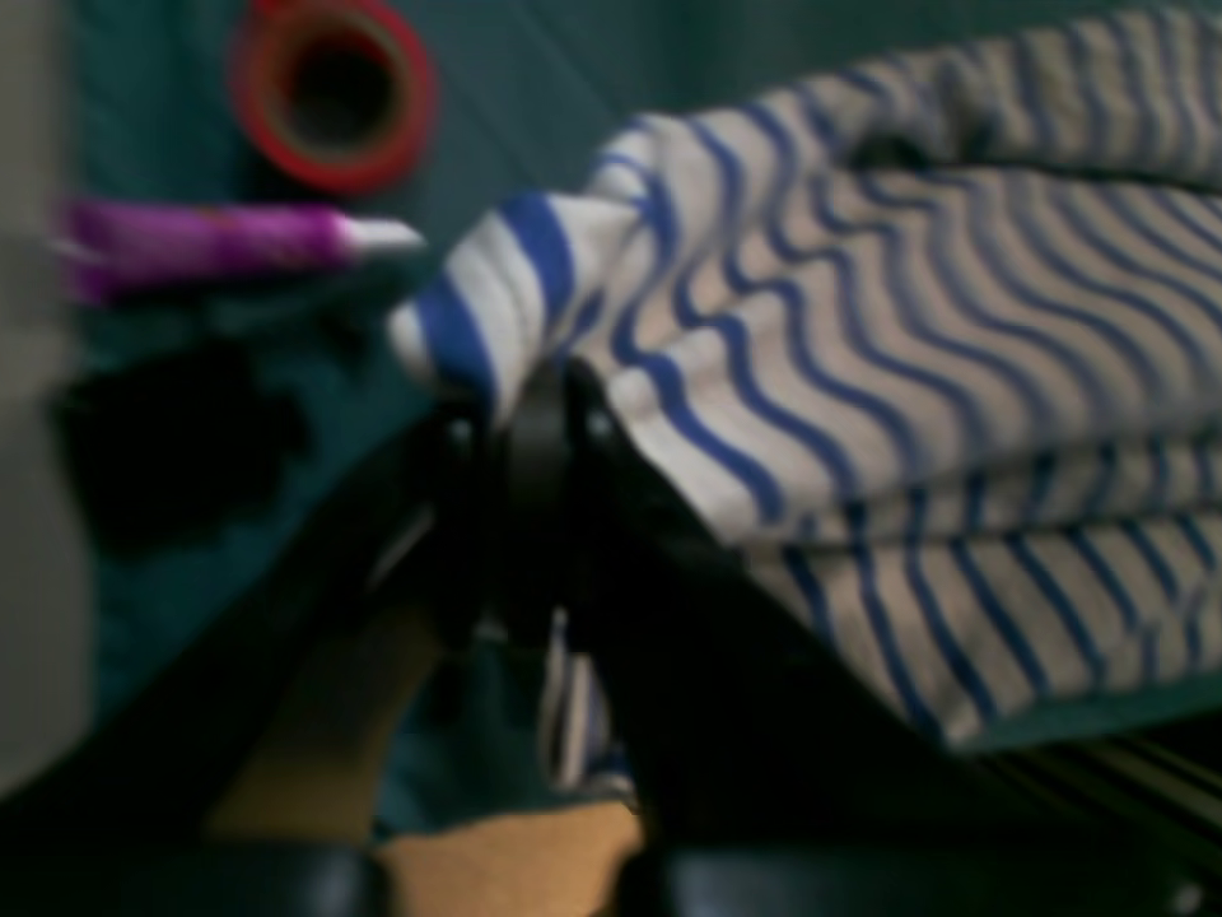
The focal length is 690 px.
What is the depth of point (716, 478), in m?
0.178
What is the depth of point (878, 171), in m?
0.191
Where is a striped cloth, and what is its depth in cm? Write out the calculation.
Position in the image: (929, 284)
Edge pixels: (828, 74), (990, 725)
Size in the image = sqrt((990 - 828)^2 + (725 - 74)^2) = 671 px
Physical size: about 19.6 cm
Depth = focal length * physical size / size in the image = 690 * 19.6 / 671 = 20.2 cm
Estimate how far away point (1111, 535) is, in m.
0.219
